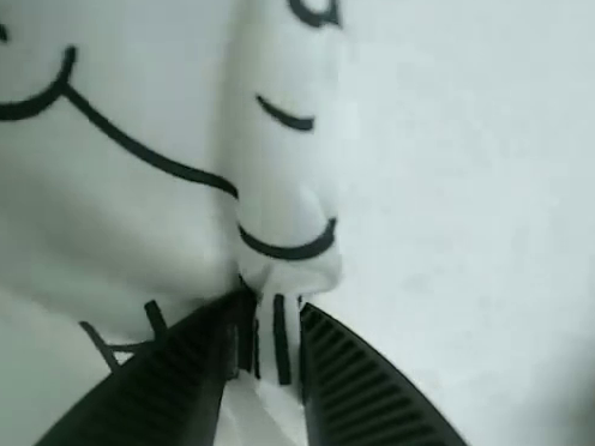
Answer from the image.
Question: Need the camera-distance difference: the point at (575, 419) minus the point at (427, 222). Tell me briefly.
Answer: 0.032 m, approximately.

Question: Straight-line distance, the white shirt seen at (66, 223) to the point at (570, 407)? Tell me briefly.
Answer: Straight line: 0.121 m.

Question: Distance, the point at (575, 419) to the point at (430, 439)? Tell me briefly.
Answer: Just about 0.068 m.

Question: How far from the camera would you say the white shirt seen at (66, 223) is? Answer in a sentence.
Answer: I'd estimate 0.105 m.

